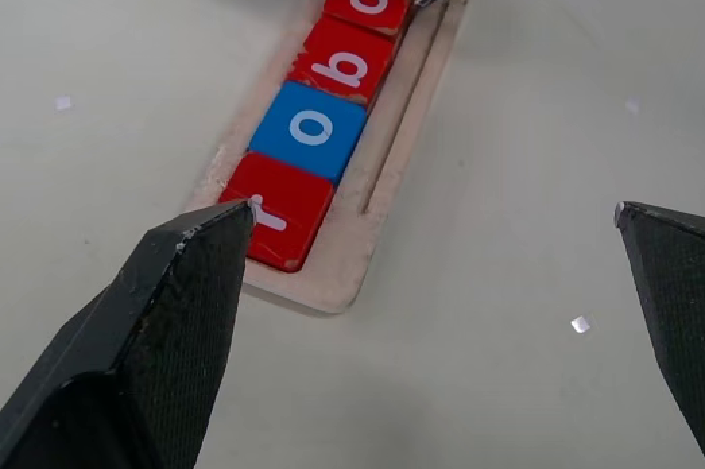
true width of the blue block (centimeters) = 3.2
